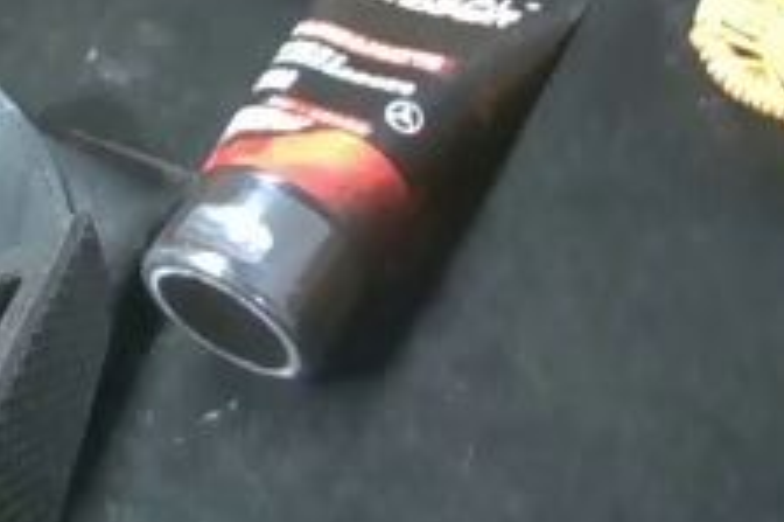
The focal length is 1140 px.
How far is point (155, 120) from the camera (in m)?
0.33
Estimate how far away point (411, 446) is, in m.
0.28
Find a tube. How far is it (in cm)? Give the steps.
Pixel: (407, 71)
Edge pixels: (261, 80), (433, 201)
Size in the image = √((433 - 261)² + (201 - 80)²) = 210 px
Actual size ≈ 5.3 cm
Distance = focal length · actual size / size in the image = 1140 · 5.3 / 210 = 28.8 cm
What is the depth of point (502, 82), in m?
0.30
